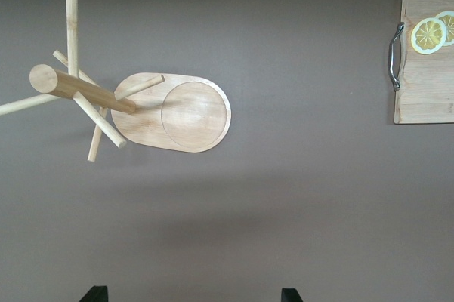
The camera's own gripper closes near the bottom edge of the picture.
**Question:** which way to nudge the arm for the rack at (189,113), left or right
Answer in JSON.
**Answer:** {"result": "left"}

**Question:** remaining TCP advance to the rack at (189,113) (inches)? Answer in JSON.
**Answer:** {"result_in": 15.3}

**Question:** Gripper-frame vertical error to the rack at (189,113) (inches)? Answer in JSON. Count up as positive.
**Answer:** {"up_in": 6.0}

